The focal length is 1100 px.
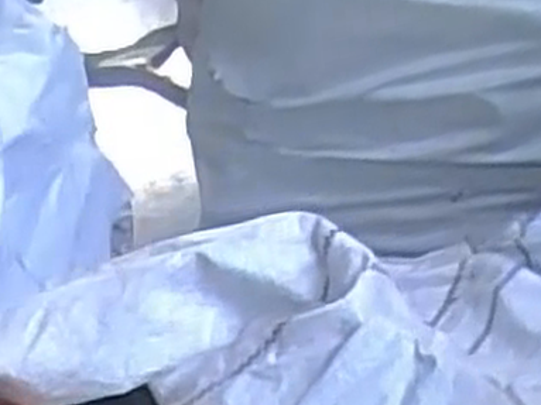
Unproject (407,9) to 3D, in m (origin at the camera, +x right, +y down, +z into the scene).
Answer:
(0.135, -0.191, 1.076)

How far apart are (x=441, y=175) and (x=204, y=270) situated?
0.658 metres

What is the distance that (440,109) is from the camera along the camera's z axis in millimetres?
1132

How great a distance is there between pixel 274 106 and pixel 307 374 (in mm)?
731

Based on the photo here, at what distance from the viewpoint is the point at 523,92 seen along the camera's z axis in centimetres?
109.2

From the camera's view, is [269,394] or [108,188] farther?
[108,188]

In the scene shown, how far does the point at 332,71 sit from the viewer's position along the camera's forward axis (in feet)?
3.783

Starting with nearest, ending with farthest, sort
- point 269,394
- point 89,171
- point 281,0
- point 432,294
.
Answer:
1. point 269,394
2. point 432,294
3. point 89,171
4. point 281,0

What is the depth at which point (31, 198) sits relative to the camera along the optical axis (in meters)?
0.898

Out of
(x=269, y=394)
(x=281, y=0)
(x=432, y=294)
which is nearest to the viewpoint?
(x=269, y=394)

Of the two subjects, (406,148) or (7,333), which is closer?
(7,333)

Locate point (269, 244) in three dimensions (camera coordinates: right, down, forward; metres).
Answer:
(0.000, 0.022, 0.578)

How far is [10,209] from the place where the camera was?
2.854 ft

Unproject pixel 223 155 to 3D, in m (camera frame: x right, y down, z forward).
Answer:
(-0.053, -0.054, 1.286)

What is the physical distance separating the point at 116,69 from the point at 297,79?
1136 millimetres

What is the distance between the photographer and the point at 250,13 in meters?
1.184

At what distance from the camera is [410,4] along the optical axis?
3.525 ft

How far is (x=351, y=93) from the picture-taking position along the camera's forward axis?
115.6cm

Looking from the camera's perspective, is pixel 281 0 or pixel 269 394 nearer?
pixel 269 394

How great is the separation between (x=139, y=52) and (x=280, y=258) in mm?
1748

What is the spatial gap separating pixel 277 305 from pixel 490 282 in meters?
0.238

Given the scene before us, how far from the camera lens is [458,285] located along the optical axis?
768mm

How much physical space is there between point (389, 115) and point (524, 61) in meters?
0.161
